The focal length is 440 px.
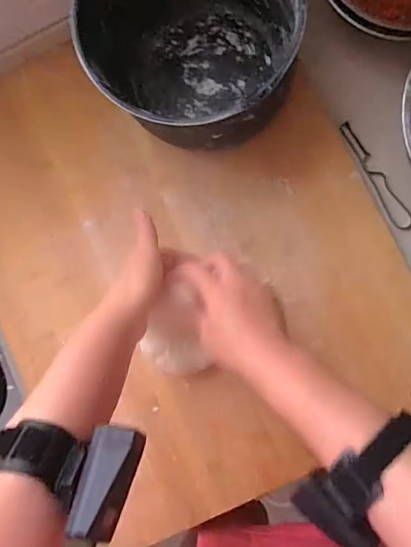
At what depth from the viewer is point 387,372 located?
20.05 inches

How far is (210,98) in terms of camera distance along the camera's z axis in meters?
0.561

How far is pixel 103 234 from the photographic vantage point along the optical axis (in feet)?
1.943

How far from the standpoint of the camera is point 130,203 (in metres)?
0.580

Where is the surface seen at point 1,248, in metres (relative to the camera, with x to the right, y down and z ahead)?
(-0.267, -0.035, 0.612)

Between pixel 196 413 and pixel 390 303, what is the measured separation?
276 millimetres

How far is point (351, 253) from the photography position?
51.9cm

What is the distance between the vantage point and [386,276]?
0.511 m

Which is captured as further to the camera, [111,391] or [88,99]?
[88,99]

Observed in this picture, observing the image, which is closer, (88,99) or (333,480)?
(333,480)

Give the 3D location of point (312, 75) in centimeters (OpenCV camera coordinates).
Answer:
(13.6, -25.1, 53.2)

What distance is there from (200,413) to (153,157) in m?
0.330

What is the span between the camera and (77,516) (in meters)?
0.291

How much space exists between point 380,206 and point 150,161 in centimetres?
29.9

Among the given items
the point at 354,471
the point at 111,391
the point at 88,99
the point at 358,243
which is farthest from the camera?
the point at 88,99

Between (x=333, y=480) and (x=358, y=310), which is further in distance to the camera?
(x=358, y=310)

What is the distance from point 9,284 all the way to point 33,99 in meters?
0.254

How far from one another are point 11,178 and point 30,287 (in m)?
0.149

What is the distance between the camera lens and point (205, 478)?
1.772 ft

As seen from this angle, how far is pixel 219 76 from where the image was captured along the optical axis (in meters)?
0.564

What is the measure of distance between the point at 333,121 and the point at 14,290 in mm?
474

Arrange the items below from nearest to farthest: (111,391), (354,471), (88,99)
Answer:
1. (354,471)
2. (111,391)
3. (88,99)

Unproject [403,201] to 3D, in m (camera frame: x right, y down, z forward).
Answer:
(0.252, -0.092, 0.528)
